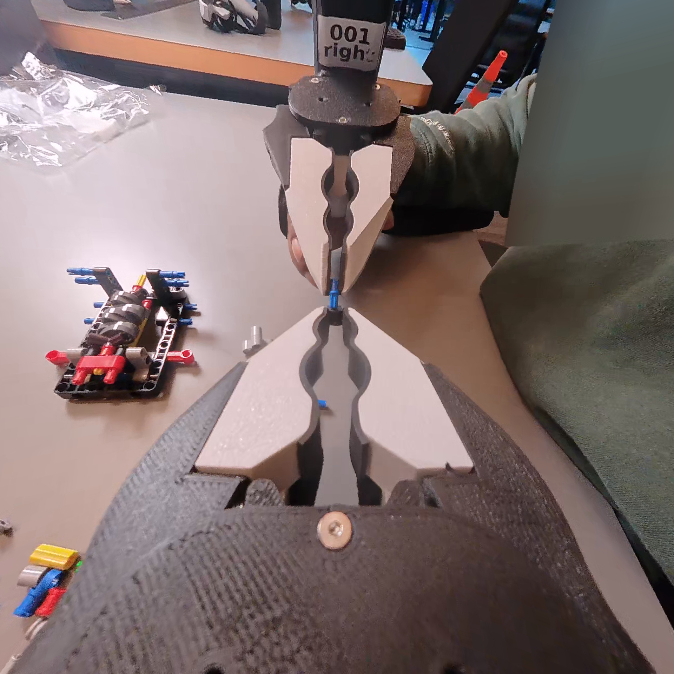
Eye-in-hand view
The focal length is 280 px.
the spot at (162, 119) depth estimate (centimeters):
43.4
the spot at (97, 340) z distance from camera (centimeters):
17.2
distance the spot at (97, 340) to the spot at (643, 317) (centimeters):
32.2
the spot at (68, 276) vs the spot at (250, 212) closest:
spot at (68, 276)
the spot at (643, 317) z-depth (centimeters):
16.2
